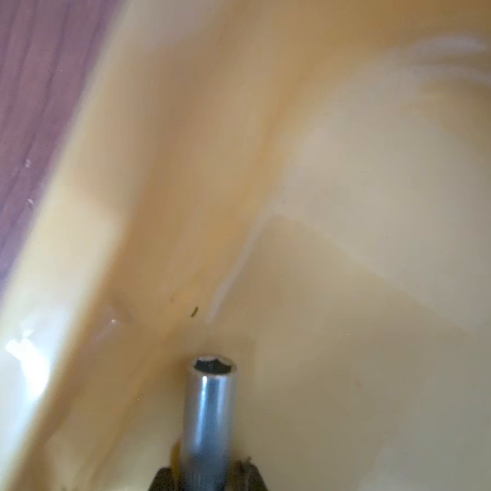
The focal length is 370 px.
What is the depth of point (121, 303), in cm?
9.0
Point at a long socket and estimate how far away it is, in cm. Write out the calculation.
Position in the image: (211, 376)
Opposite edges: (179, 455), (229, 459)
Span in the image = sqrt((229 - 179)**2 + (459 - 455)**2) = 50 px
Actual span ~ 1.2 cm
Distance = focal length * actual span / span in the image = 370 * 1.2 / 50 = 8.9 cm
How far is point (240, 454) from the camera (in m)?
0.095
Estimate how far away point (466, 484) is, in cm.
9.3
